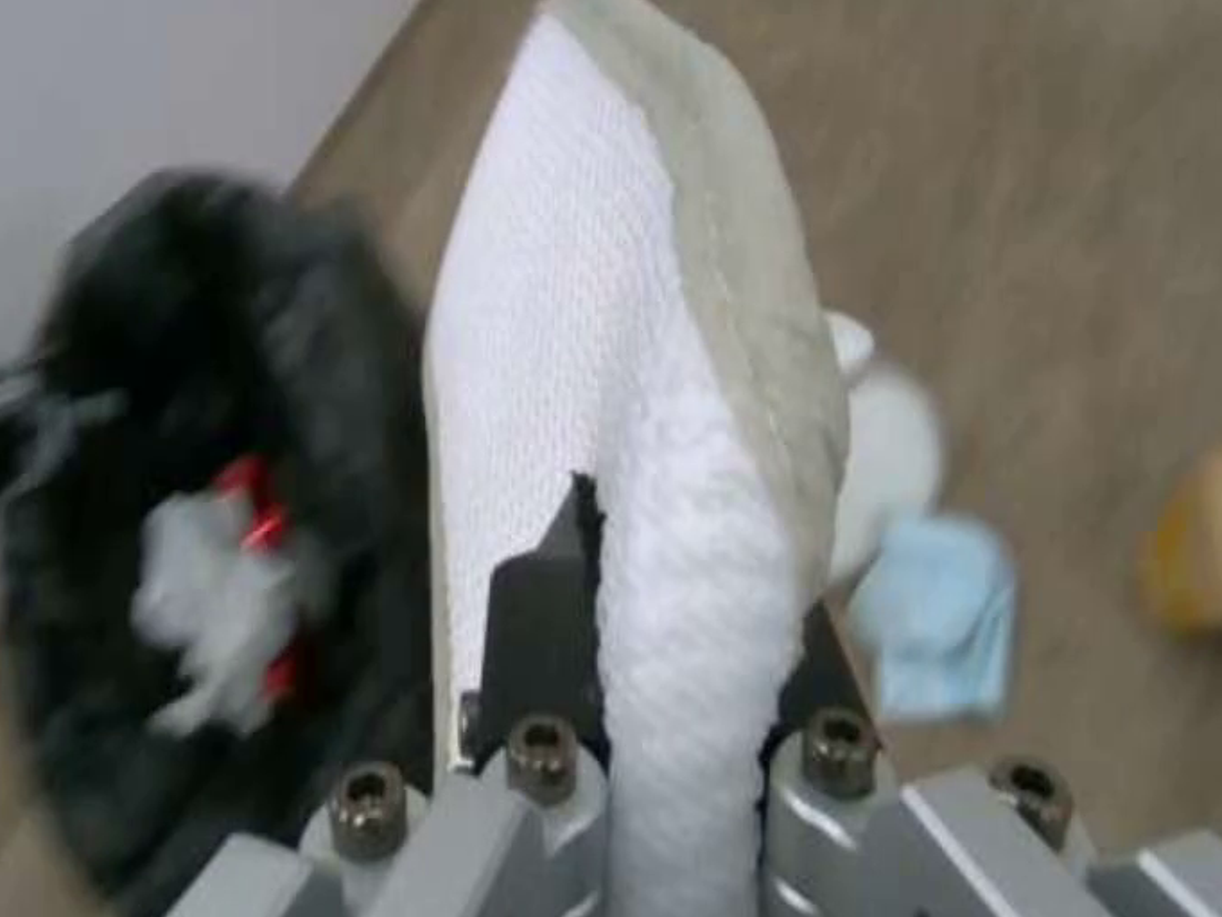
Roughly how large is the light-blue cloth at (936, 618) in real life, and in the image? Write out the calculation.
Real span ≈ 10.6 cm
Edge pixels: (847, 618), (1012, 618)
Apparent span = 1012 - 847 = 165 px
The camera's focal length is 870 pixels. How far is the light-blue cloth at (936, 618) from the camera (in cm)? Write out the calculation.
Distance = focal length · real span / apparent span = 870 · 10.6 / 165 = 55.9 cm
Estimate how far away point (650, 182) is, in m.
0.125
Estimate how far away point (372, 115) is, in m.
1.015
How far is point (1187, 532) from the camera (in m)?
0.528
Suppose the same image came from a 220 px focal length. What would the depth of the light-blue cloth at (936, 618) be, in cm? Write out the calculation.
Distance = focal length · real span / apparent span = 220 · 10.6 / 165 = 14.1 cm
